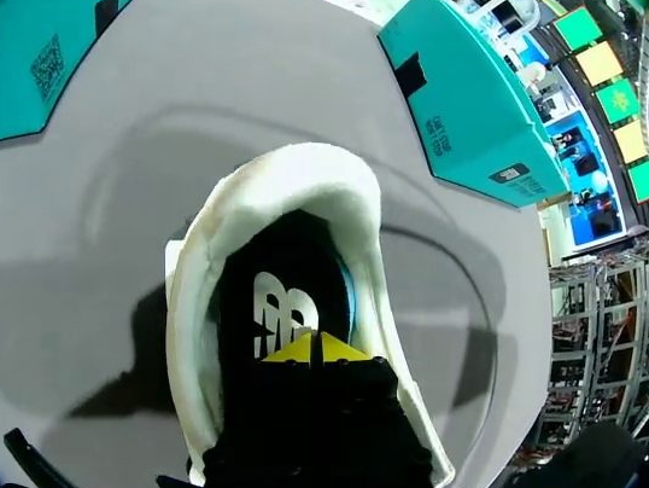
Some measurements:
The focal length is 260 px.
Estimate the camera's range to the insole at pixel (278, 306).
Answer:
Approximately 12.6 centimeters
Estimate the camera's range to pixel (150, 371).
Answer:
Approximately 11.3 centimeters
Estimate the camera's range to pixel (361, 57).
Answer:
Approximately 28.8 centimeters
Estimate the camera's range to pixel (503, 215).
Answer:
Approximately 38.8 centimeters
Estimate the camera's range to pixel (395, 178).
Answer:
Approximately 24.8 centimeters
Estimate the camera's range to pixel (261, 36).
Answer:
Approximately 21.2 centimeters
